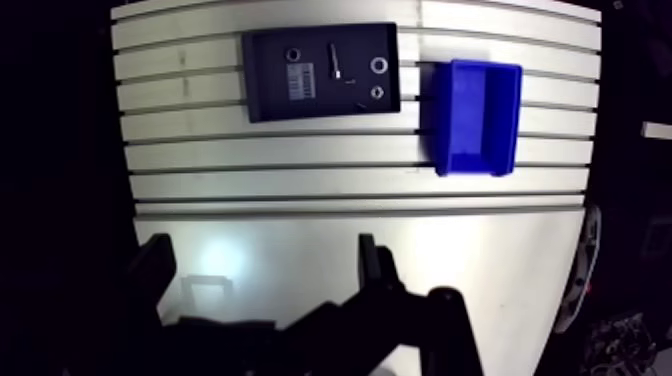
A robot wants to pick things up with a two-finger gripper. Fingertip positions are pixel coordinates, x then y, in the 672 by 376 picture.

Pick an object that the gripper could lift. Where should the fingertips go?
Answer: [[240, 81], [266, 74]]

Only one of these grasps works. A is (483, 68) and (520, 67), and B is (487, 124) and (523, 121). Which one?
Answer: B

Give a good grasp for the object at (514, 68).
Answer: [[430, 119], [458, 126]]

